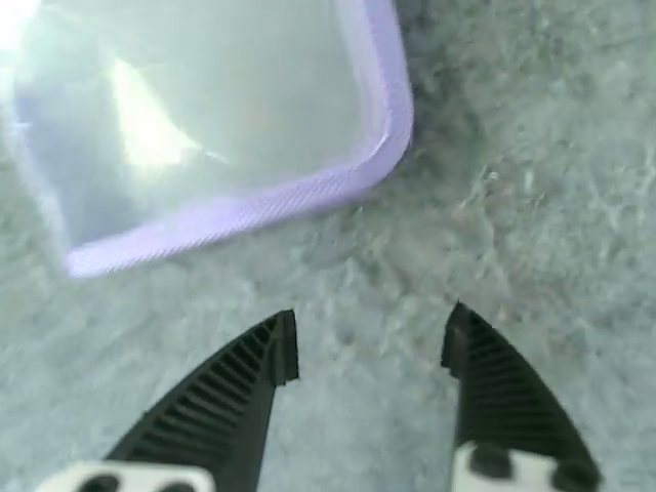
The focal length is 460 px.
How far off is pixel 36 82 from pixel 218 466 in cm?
12.6

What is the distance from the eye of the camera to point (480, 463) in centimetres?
6.8

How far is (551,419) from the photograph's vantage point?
7.8cm

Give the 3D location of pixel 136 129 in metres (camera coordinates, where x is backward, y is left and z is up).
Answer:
(-0.146, 0.057, 0.035)

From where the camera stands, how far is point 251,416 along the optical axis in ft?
0.315

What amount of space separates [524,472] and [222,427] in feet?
0.168

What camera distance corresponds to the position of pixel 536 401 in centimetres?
8.3

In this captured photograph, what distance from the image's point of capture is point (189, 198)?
156 millimetres

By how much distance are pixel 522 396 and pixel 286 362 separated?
5.8 cm

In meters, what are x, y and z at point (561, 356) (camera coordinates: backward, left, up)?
(-0.170, -0.088, -0.042)

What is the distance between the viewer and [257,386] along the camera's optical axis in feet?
0.335

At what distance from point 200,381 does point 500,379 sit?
6.1 centimetres

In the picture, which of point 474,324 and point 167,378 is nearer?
point 474,324

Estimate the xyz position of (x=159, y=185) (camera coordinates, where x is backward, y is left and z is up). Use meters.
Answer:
(-0.154, 0.053, 0.019)

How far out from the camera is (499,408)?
3.19 inches

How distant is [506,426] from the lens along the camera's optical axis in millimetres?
76

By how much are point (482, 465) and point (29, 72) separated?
0.155 m

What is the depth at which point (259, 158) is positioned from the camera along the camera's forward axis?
149 mm

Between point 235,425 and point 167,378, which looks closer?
point 235,425
